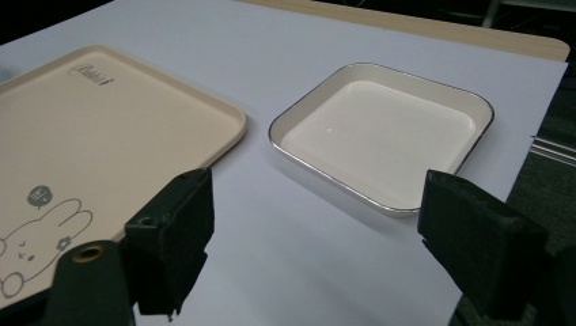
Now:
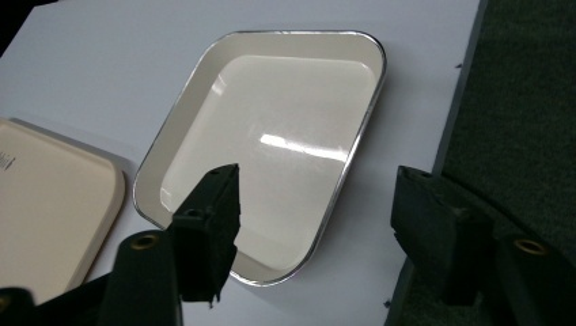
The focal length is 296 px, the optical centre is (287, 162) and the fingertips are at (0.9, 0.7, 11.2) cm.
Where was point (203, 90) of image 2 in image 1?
[330, 91]
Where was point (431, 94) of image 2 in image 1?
[511, 149]
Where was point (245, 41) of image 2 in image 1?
[378, 72]
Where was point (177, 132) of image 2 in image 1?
[304, 109]
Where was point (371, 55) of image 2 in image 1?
[480, 111]
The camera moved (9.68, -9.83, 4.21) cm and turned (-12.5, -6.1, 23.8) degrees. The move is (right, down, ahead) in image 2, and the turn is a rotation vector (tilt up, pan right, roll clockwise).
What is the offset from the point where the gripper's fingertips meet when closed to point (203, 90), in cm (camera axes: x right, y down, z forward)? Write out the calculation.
In image 1: (330, 91)
Lens distortion: small
With the camera's turn undone = (330, 91) rotated by (12.5, 6.1, -23.8) degrees = (317, -2)
Shift in x = 317 - 203 = 114 px
Pixels from centre = 317 - 287 = 30 px
Depth = (focal length * move right - pixels from centre * move ahead) / shift = (296 * 9.68 - 30 * 4.21) / 114 = (2865.28 - 126.3) / 114 = 2738.98 / 114 = 24.0 cm
Right of the camera = (x - centre x) * depth / focal length = (203 - 287) * 24.0 / 296 = -6.8 cm
Down from the camera = (y - centre y) * depth / focal length = (90 - 162) * 24.0 / 296 = -5.8 cm
From the fingertips = (right, down, depth) - fingertips = (-6.8, -5.8, 24.0) - (0.9, 0.7, 11.2) = (-7.7, -6.5, 12.8) cm
Between the fingers? no
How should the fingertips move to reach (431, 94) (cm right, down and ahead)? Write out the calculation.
In image 1: (511, 149)
Lens distortion: small
With the camera's turn undone = (511, 149) rotated by (12.5, 6.1, -23.8) degrees = (540, -34)
Shift in y = -34 - 94 = -128 px
Pixels from centre = -34 - 162 = -196 px
Depth = (focal length * move down - pixels from centre * move ahead) / shift = (296 * (-9.83) - (-196) * 4.21) / (-128) = (-2909.68 - (-825.16)) / (-128) = -2084.52 / (-128) = 16.3 cm
Right of the camera = (x - centre x) * depth / focal length = (431 - 287) * 16.3 / 296 = 7.9 cm
Down from the camera = (y - centre y) * depth / focal length = (94 - 162) * 16.3 / 296 = -3.7 cm
From the fingertips = (right, down, depth) - fingertips = (7.9, -3.7, 16.3) - (0.9, 0.7, 11.2) = (7.0, -4.4, 5.1) cm
Between the fingers? no
